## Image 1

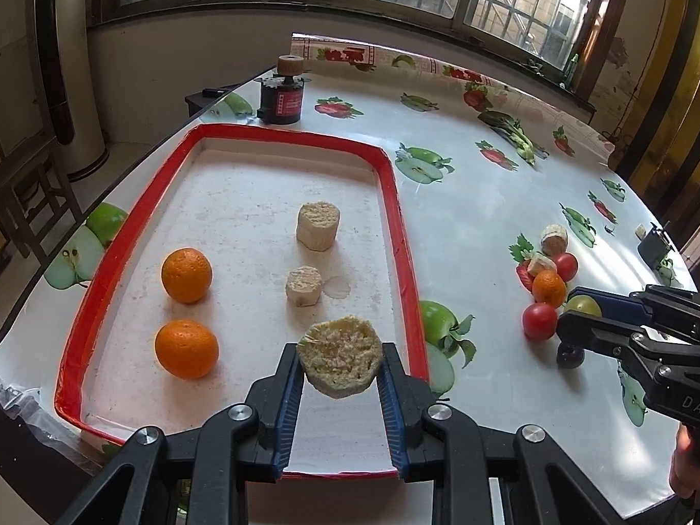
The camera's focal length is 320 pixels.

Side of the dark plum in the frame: right.
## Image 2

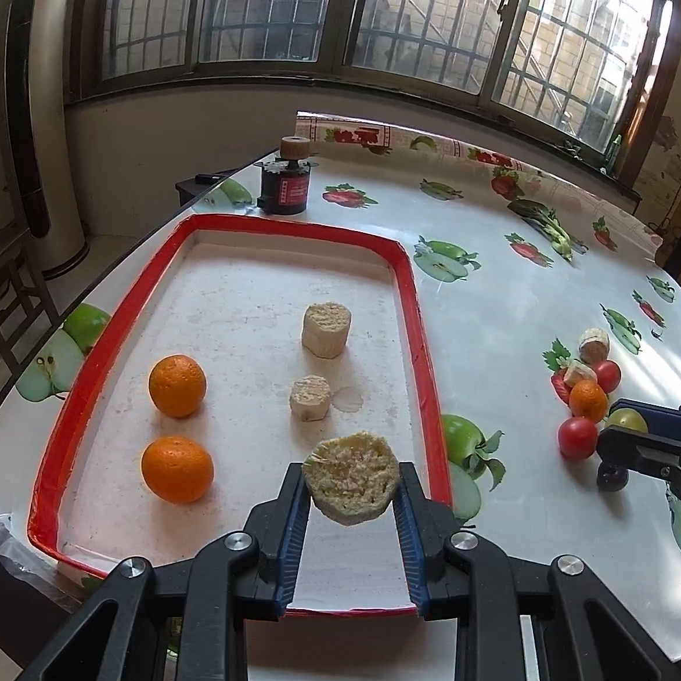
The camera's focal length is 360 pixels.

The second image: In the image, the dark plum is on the right.
